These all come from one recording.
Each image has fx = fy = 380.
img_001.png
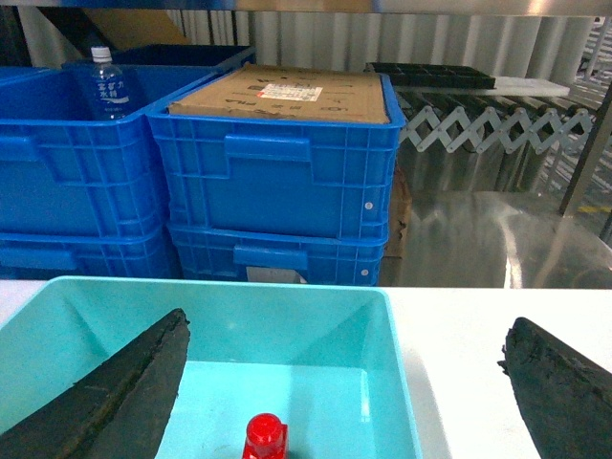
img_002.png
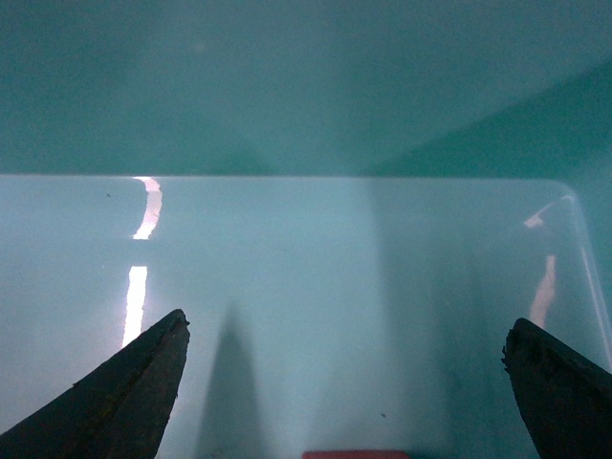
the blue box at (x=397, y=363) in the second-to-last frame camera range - 280 millimetres
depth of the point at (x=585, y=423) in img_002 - 74 millimetres
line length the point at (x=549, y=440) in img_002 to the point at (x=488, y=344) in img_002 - 42 millimetres
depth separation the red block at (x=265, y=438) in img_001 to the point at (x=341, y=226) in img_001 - 240 millimetres
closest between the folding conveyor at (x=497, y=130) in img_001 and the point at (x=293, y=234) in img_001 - the point at (x=293, y=234) in img_001
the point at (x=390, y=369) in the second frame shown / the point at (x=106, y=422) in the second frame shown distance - 82 millimetres
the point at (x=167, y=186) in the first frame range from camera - 559 millimetres
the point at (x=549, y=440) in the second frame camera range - 84 millimetres
